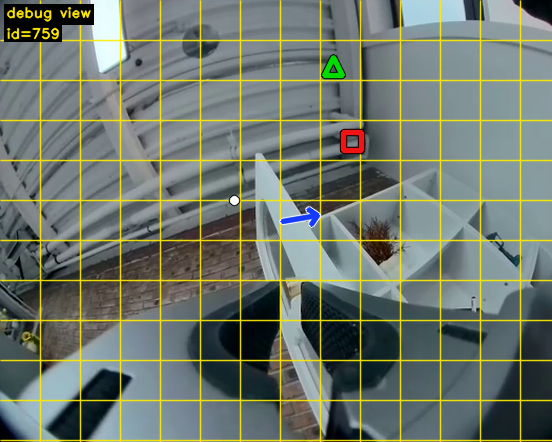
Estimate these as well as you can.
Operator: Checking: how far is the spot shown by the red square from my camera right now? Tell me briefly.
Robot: Roughly 106.5 centimeters from the viewpoint.
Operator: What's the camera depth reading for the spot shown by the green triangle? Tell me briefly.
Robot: Somewhere near 97.1 centimeters.
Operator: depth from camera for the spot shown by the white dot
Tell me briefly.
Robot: It's roughly 114.8 centimeters from the lens.
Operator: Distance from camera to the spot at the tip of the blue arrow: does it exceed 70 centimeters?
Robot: Yes.
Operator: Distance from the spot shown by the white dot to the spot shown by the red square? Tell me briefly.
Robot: About 101.8 centimeters.
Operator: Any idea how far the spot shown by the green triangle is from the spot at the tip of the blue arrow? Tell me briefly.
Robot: Approximately 133.6 centimeters.
